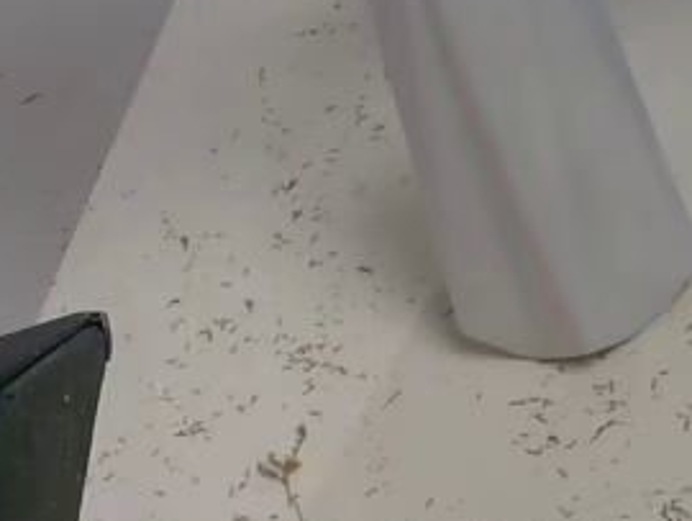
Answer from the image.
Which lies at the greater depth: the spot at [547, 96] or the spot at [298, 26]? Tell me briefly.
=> The spot at [298, 26], by depth.
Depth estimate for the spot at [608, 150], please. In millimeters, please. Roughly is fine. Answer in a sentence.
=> It's roughly 245 mm from the lens.
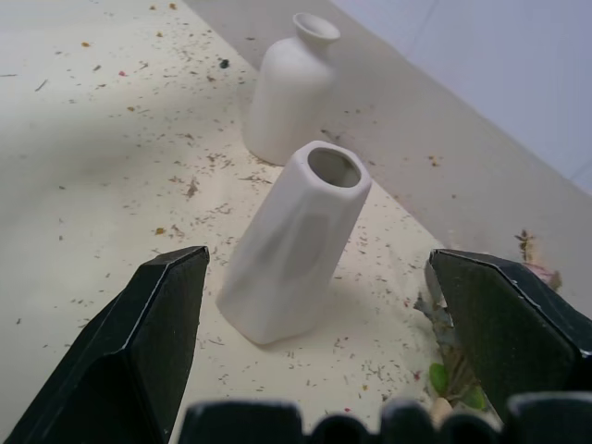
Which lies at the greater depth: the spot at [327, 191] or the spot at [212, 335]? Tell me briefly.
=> The spot at [212, 335], by depth.
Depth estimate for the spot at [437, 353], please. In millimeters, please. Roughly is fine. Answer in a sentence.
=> It's roughly 303 mm from the lens.
